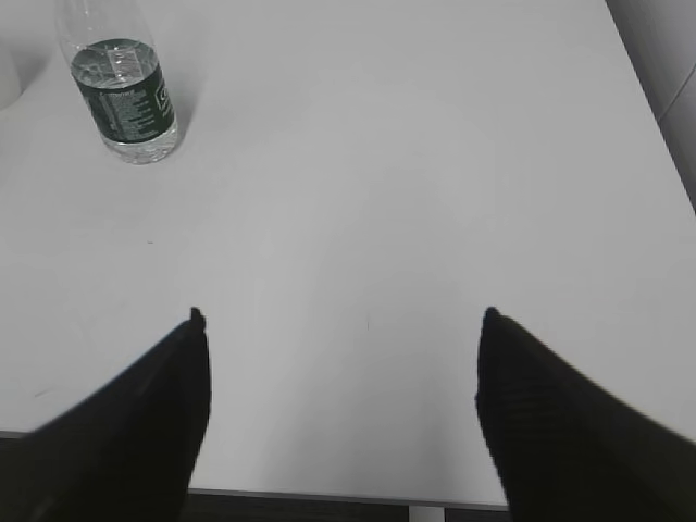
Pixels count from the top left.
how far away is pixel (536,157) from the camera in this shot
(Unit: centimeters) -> Around 47 centimeters.
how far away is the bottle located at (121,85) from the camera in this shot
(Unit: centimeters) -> Around 39 centimeters.
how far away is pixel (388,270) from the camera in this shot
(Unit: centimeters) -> Around 40 centimeters.
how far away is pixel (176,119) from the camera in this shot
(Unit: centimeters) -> Around 48 centimeters.
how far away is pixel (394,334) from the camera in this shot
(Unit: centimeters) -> Around 37 centimeters.
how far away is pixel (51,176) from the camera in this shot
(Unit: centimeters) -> Around 43 centimeters.
